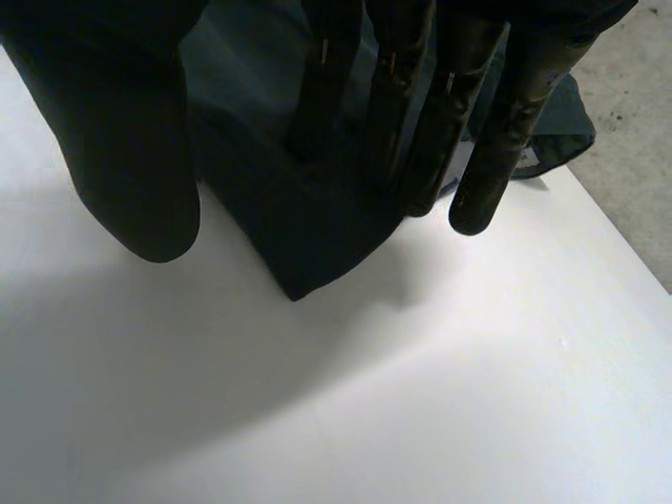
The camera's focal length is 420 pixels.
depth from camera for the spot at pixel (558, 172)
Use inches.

about 20.0 inches

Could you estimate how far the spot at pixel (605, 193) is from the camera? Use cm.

about 52.4 centimetres

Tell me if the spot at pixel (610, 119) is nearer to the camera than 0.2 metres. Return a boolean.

false

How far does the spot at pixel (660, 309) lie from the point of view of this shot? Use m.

about 0.443 metres

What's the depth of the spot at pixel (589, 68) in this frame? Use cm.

about 52.1 centimetres

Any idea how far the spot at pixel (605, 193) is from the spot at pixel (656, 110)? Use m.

about 0.106 metres

